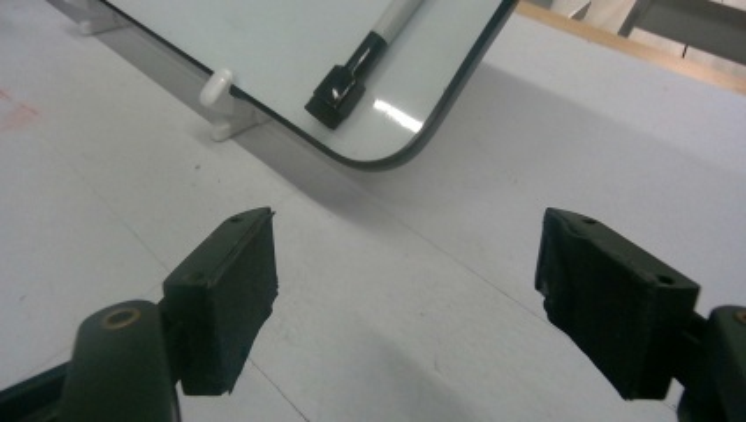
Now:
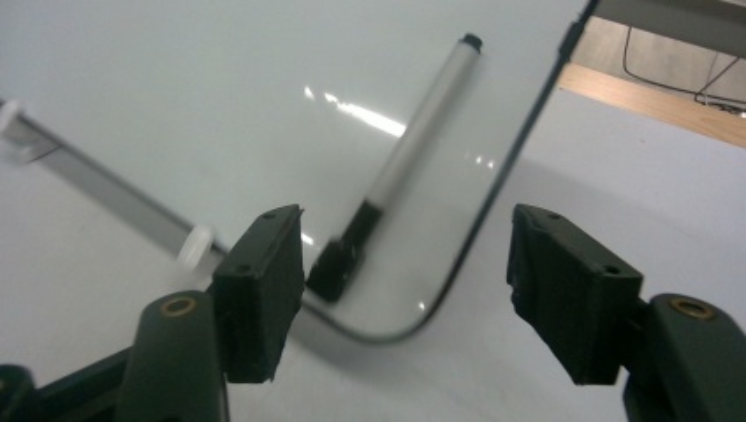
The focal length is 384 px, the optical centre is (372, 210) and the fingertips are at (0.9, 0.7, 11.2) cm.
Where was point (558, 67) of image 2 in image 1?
out of view
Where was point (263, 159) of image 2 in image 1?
[284, 13]
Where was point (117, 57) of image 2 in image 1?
out of view
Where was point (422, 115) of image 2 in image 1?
out of view
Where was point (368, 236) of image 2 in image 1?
[369, 73]
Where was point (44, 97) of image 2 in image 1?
out of view
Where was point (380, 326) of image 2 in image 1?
[371, 151]
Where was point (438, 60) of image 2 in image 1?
out of view
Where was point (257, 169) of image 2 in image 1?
[278, 22]
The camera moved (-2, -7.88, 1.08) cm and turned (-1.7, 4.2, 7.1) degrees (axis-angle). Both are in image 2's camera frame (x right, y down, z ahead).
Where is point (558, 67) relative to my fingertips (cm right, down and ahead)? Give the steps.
Same point in image 1: out of view, so can't triangulate
Estimated depth ≈ 14.5 cm
Right of the camera = (x - centre x) × depth / focal length = (558 - 372) × 14.5 / 384 = 7.0 cm
Down from the camera = (y - centre y) × depth / focal length = (67 - 210) × 14.5 / 384 = -5.4 cm
Offset = (right, down, depth) - fingertips = (7.0, -5.4, 14.5) - (0.9, 0.7, 11.2) = (6.1, -6.1, 3.3) cm
Is that point where the fingertips would close? no
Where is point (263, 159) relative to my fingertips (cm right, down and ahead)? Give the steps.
Same point in image 1: (284, 13)
Lens distortion: small
Corrected for the turn = (284, 13) rotated by (1.7, -4.2, -7.1) degrees = (227, 9)
Parallax in y = 9 - 159 = -150 px
Pixels from centre = 9 - 210 = -201 px
Depth = (focal length × move down - pixels from centre × move ahead) / parallax = (384 × (-7.88) - (-201) × 1.08) / (-150) = (-3025.92 - (-217.08)) / (-150) = -2808.84 / (-150) = 18.7 cm
Right of the camera = (x - centre x) × depth / focal length = (263 - 372) × 18.7 / 384 = -5.3 cm
Down from the camera = (y - centre y) × depth / focal length = (159 - 210) × 18.7 / 384 = -2.5 cm
Offset = (right, down, depth) - fingertips = (-5.3, -2.5, 18.7) - (0.9, 0.7, 11.2) = (-6.2, -3.2, 7.5) cm
Is that point where the fingertips would close? no
